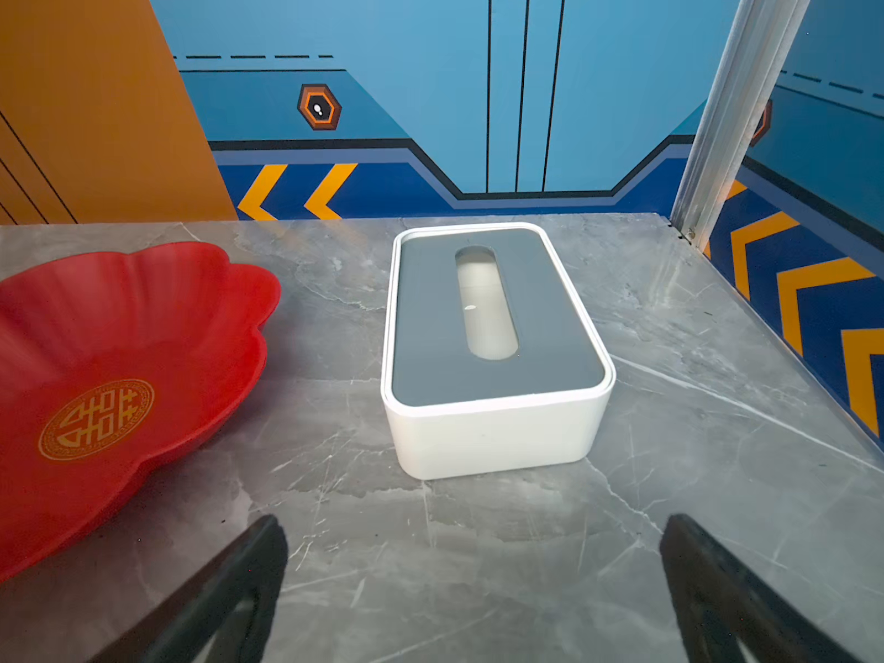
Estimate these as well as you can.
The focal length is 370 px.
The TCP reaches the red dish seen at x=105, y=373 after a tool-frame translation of 27.0 cm to the left, 6.7 cm down and 16.7 cm forward.
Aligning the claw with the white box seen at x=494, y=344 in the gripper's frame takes 1.2 cm to the right and 2.3 cm down.
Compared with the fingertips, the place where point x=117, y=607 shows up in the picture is lower.
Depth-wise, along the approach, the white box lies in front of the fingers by 12.9 cm.
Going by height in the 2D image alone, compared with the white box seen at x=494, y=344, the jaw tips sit lower.
